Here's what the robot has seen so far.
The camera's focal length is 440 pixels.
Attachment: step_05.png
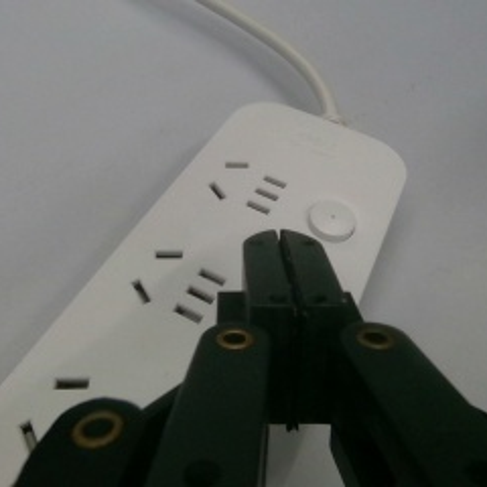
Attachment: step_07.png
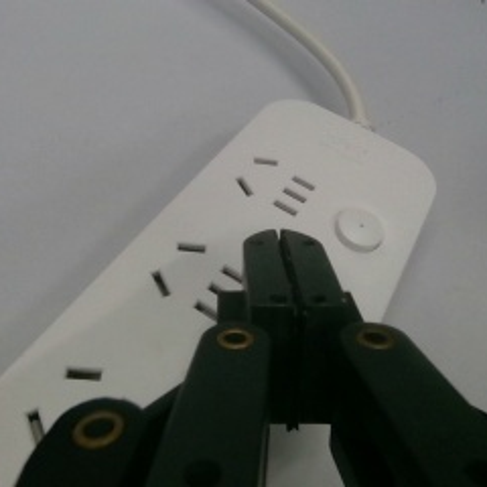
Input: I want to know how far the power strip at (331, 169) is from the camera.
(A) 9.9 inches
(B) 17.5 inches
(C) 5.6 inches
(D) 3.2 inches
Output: (C) 5.6 inches
